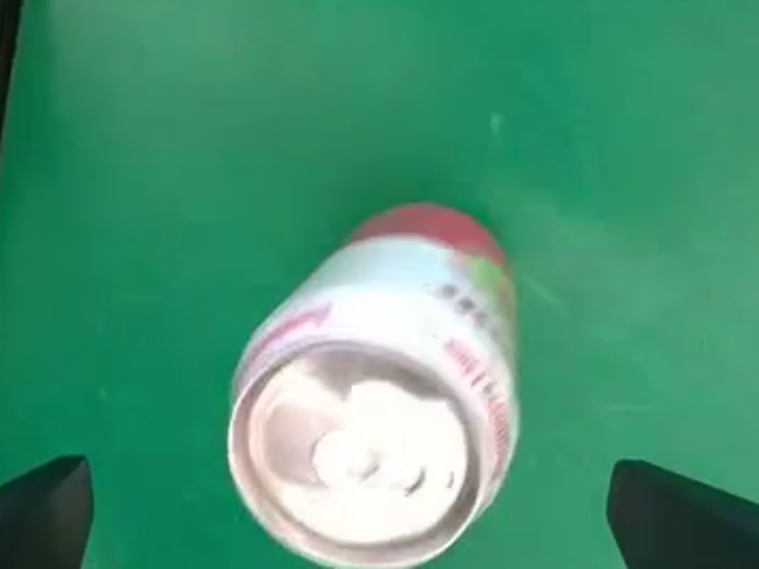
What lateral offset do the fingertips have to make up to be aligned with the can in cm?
0.9 centimeters to the right
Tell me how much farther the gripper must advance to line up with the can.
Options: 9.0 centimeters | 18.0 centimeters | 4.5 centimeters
4.5 centimeters
